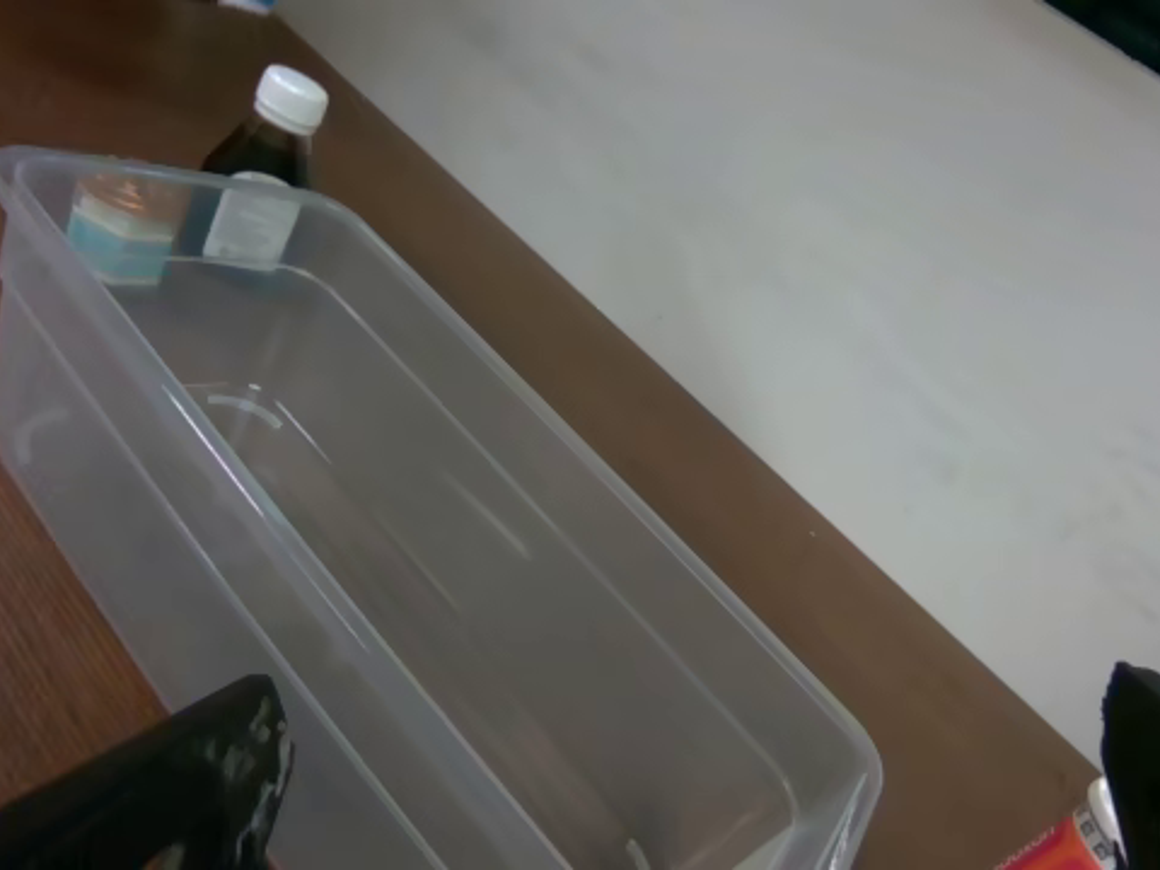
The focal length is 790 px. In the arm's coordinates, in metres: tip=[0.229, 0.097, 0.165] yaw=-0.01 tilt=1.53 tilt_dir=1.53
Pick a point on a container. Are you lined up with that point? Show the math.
Container: at (339, 520)
Going straight down, the gripper lands: below the picture
Gap right in the picture ~ -0.057 m
Gap up in the picture ~ 0.210 m
Picture right, in the arm's axes = (cos(yaw), sin(yaw)) = (cos(-0.01), sin(-0.01)) = (1.000, -0.010)
Picture up, in the arm's axes = (-sin(yaw), cos(yaw)) = (0.010, 1.000)
Move = gap right * picture right + gap up * picture up = -0.057 * (1.000, -0.010) + 0.210 * (0.010, 1.000) = (-0.055, 0.211) m
Target = tip + move = (0.229, 0.097) + (-0.055, 0.211) = (0.174, 0.308) m
Distance to move = sqrt((-0.055)**2 + 0.211**2) = 0.218 m
Lined up (within 0.02 m)? 0.218 >= 0.02, so no
